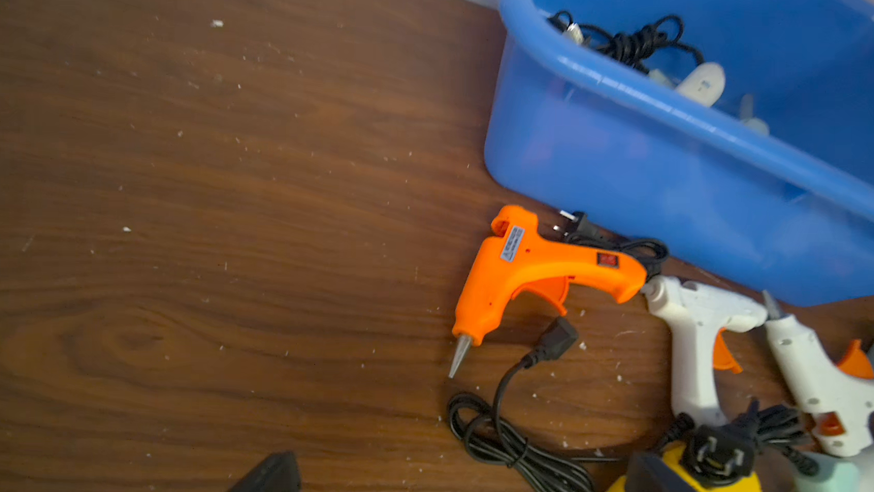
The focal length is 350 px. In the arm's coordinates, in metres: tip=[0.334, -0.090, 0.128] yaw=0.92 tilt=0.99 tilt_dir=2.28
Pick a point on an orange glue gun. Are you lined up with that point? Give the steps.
Orange glue gun: pixel (522, 262)
Spot straight below the gripper: (394, 458)
Error right in the picture: about 0.071 m
Error up in the picture: about 0.106 m
Picture right, in the arm's axes = (cos(yaw), sin(yaw)) = (cos(0.92), sin(0.92)) = (0.606, 0.796)
Picture up, in the arm's axes = (-sin(yaw), cos(yaw)) = (-0.796, 0.606)
Move = error right * picture right + error up * picture up = 0.071 * (0.606, 0.796) + 0.106 * (-0.796, 0.606) = (-0.041, 0.121) m
New position = tip + move = (0.334, -0.090) + (-0.041, 0.121) = (0.293, 0.031) m
Distance to move = sqrt((-0.041)^2 + 0.121^2) = 0.128 m
Lined up (within 0.02 m)? 0.128 >= 0.02, so no
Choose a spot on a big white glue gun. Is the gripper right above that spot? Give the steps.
Big white glue gun: pixel (700, 309)
Spot straight below the gripper: (394, 458)
Error right in the picture: about 0.223 m
Error up in the picture: about 0.092 m
Picture right, in the arm's axes = (cos(yaw), sin(yaw)) = (cos(0.92), sin(0.92)) = (0.606, 0.796)
Picture up, in the arm's axes = (-sin(yaw), cos(yaw)) = (-0.796, 0.606)
Move = error right * picture right + error up * picture up = 0.223 * (0.606, 0.796) + 0.092 * (-0.796, 0.606) = (0.062, 0.233) m
New position = tip + move = (0.334, -0.090) + (0.062, 0.233) = (0.396, 0.143) m
Distance to move = sqrt(0.062^2 + 0.233^2) = 0.241 m
Lined up (within 0.02 m)? 0.241 >= 0.02, so no
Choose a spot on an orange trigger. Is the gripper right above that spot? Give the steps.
Orange trigger: pixel (725, 363)
Spot straight below the gripper: (394, 458)
Error right in the picture: about 0.244 m
Error up in the picture: about 0.058 m
Picture right, in the arm's axes = (cos(yaw), sin(yaw)) = (cos(0.92), sin(0.92)) = (0.606, 0.796)
Picture up, in the arm's axes = (-sin(yaw), cos(yaw)) = (-0.796, 0.606)
Move = error right * picture right + error up * picture up = 0.244 * (0.606, 0.796) + 0.058 * (-0.796, 0.606) = (0.102, 0.229) m
New position = tip + move = (0.334, -0.090) + (0.102, 0.229) = (0.436, 0.139) m
Distance to move = sqrt(0.102^2 + 0.229^2) = 0.251 m
Lined up (within 0.02 m)? 0.251 >= 0.02, so no
